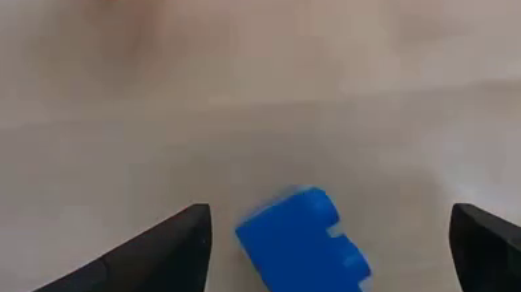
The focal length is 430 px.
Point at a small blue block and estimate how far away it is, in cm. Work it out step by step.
Position in the image: (310, 264)
Edge pixels: (265, 285), (346, 238)
Span in the image = √((346 − 265)² + (285 − 238)²) = 94 px
True span ≈ 2.5 cm
Distance = focal length × true span ÷ span in the image = 430 × 2.5 ÷ 94 = 11.4 cm
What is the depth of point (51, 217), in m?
0.132
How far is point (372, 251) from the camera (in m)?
0.136
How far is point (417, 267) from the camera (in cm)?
13.7
